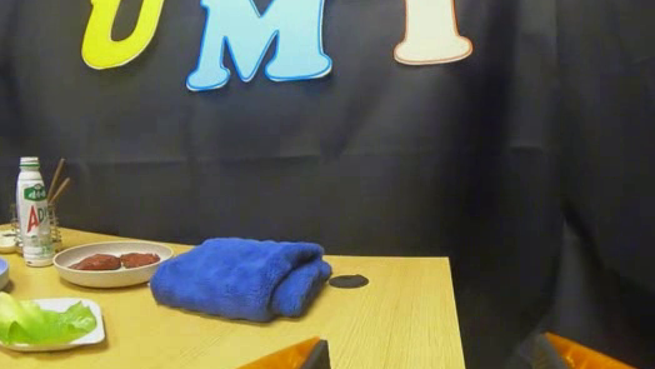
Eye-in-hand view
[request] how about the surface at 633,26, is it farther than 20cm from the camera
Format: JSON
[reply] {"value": true}
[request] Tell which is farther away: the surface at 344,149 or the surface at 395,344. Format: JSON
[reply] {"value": "surface at 344,149"}
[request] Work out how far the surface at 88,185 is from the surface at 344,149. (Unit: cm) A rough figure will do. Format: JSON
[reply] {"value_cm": 75}
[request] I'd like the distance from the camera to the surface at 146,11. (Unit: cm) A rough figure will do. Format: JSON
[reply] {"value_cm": 94}
